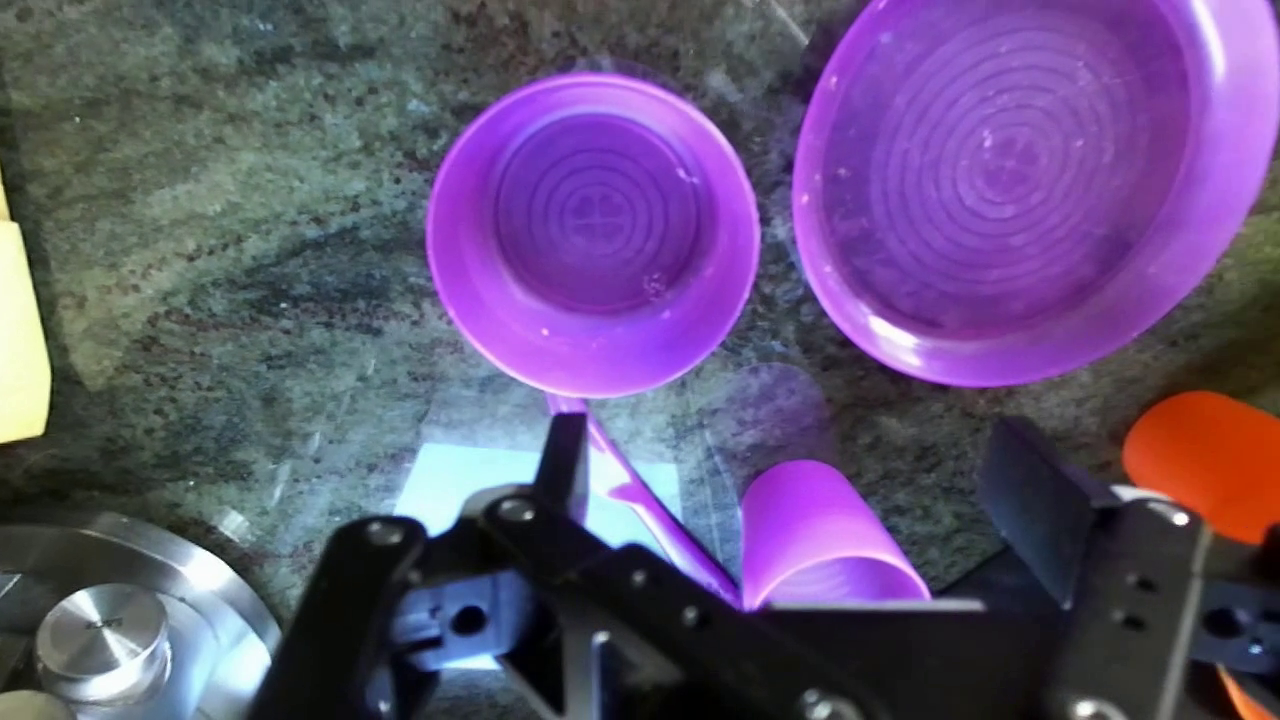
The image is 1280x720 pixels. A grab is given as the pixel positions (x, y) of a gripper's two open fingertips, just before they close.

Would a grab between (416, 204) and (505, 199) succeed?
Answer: Yes

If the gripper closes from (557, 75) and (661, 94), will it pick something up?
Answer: No

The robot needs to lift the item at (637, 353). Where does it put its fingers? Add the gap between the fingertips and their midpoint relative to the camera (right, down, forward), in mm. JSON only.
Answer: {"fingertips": [[693, 237], [771, 246]], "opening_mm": 32, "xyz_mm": [35, -49, 294]}

